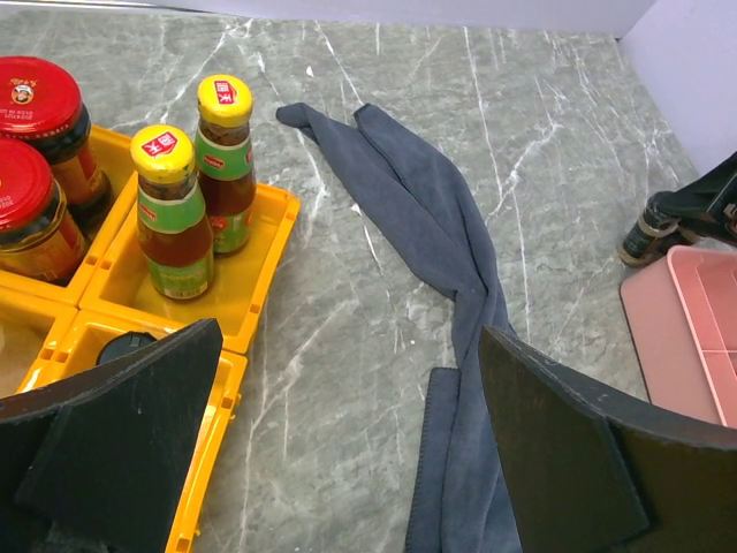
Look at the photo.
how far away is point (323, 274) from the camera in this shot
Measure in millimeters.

457mm

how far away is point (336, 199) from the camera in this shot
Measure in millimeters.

497mm

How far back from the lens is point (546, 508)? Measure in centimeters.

9.3cm

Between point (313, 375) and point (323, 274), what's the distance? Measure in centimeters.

10.2cm

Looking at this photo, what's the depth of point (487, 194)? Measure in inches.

22.3in

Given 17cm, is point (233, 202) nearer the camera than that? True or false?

False

